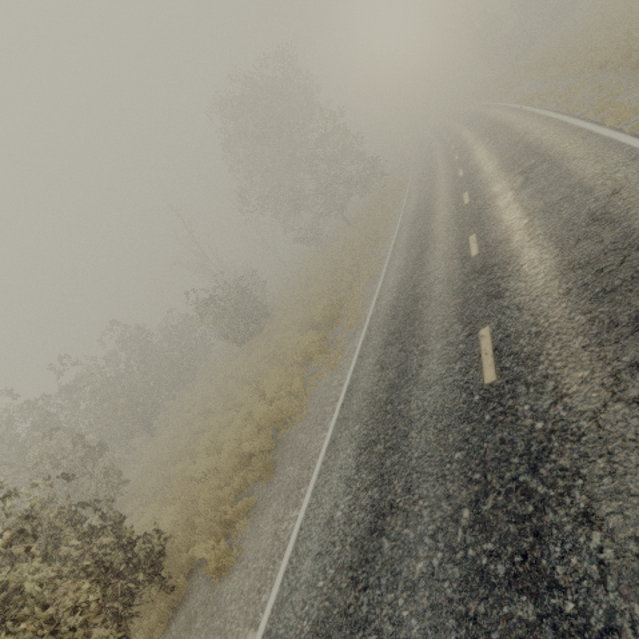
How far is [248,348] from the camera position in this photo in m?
23.7

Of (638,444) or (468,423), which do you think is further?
(468,423)

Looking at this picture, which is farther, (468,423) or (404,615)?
(468,423)

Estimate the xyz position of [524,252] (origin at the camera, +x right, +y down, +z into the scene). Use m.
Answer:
(3.95, -1.26, 8.27)

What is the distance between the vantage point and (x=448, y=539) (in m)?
4.31

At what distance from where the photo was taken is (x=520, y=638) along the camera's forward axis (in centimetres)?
313

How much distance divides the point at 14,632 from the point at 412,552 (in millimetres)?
4401

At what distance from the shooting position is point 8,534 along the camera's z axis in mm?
4478

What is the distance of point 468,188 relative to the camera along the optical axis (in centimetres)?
1567

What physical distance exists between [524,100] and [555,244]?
62.8 ft

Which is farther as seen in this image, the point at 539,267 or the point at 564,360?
the point at 539,267

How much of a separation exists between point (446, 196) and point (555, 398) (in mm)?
14185

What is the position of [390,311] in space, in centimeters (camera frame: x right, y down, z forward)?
(192, -19, 1159)

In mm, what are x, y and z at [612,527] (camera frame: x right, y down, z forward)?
(2312, 1645, 3302)

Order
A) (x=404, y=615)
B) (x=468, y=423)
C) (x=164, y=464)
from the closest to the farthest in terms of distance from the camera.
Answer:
(x=404, y=615) → (x=468, y=423) → (x=164, y=464)

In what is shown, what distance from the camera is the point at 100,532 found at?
25.7 feet

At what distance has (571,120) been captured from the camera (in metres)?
13.4

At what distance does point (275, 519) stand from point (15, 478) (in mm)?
15878

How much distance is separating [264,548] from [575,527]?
538 centimetres

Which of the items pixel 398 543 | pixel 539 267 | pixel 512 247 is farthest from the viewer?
pixel 512 247

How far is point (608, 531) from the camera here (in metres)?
3.30

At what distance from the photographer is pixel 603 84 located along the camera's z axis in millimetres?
14502
